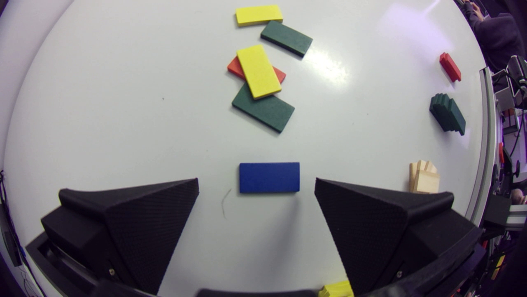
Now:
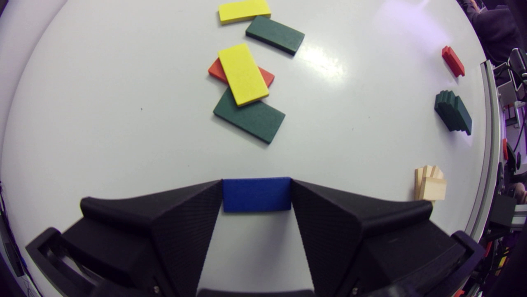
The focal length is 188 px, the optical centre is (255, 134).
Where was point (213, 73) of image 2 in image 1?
[231, 69]
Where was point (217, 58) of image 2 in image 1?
[236, 57]
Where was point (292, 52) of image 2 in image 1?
[301, 54]
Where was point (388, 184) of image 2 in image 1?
[385, 175]
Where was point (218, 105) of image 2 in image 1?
[236, 97]
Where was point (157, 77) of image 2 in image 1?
[178, 71]
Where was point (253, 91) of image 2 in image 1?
[268, 86]
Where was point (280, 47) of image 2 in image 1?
[291, 49]
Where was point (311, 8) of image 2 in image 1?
[319, 16]
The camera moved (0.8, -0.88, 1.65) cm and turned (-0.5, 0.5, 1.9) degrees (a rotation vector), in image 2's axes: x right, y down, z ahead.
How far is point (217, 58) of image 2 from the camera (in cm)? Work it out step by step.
In image 1: (236, 57)
Lens distortion: too large to triangulate
Estimated depth ≈ 12.2 cm
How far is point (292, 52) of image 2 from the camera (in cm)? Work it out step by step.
In image 1: (301, 54)
Lens distortion: too large to triangulate
Estimated depth ≈ 12.7 cm
